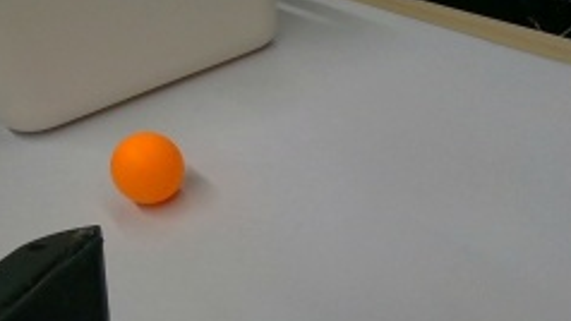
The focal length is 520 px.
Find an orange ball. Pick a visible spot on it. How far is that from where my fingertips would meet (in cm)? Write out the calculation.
Where the fingertips would meet: at (349, 234), depth ≈ 11.2 cm
Orange ball: at (149, 166), depth ≈ 28.0 cm
Forward = object depth − fingertip depth = 28.0 − 11.2 = 16.8 cm
Right of the fingertips ≈ -9.4 cm
Down from the fingertips ≈ -2.6 cm
Total distance = √(forward² + right² + down²) = √(16.8² + (-9.4)² + (-2.6)²) = 19.4 cm
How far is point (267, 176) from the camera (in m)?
0.312
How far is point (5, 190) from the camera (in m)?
0.327
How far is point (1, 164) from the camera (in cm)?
35.1
